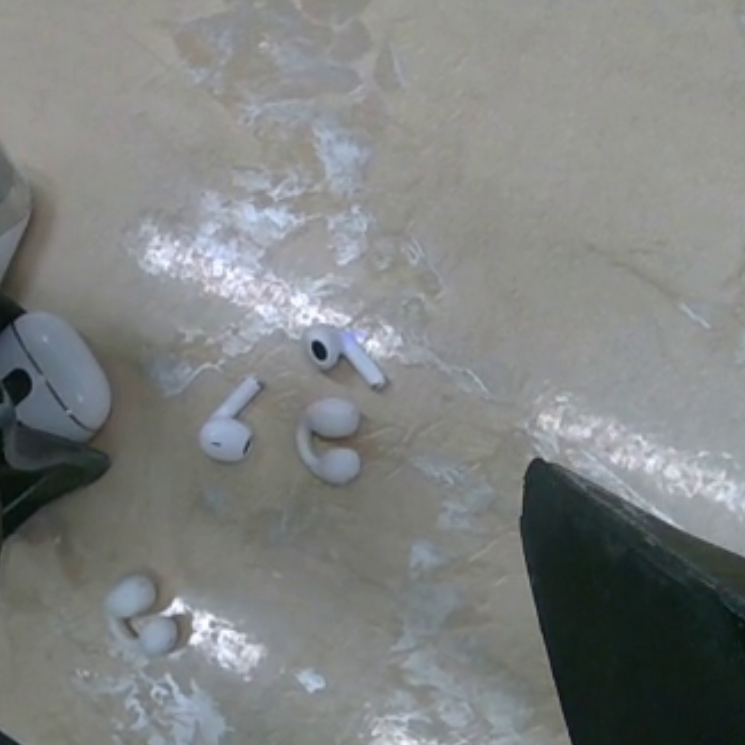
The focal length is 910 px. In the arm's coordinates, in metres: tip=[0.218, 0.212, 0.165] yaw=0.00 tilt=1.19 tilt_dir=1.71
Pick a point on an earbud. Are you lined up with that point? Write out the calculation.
Earbud: pixel (326, 342)
Going straight down, the gripper lands at: (420, 557)
Offset right in the image ≈ -0.024 m
Offset up in the image ≈ 0.068 m
Image right, in the arm's axes = (cos(yaw), sin(yaw)) = (cos(0.00), sin(0.00)) = (1.000, 0.000)
Image up, in the arm's axes = (-sin(yaw), cos(yaw)) = (0.000, 1.000)
Move = offset right · image right + offset up · image up = -0.024 · (1.000, 0.000) + 0.068 · (0.000, 1.000) = (-0.024, 0.068) m
New position = tip + move = (0.218, 0.212) + (-0.024, 0.068) = (0.194, 0.280) m
Length of the move = √((-0.024)² + 0.068²) = 0.072 m
Lined up (within 0.02 m)? 0.072 ≥ 0.02, so no
